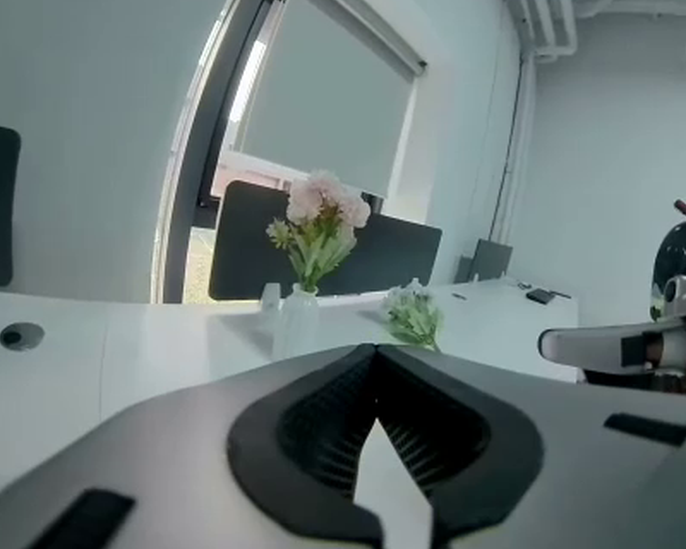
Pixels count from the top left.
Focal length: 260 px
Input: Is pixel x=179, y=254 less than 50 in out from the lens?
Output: yep
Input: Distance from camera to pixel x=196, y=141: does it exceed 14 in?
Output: yep
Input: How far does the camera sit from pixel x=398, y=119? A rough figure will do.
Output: 38 in, roughly.
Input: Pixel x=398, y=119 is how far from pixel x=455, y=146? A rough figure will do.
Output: About 11 in.
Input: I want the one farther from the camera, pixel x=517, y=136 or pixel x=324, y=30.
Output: Pixel x=517, y=136, by depth.
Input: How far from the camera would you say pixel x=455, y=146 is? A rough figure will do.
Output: The depth is 39 in.
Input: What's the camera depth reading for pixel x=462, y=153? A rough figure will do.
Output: Depth: 41 in.
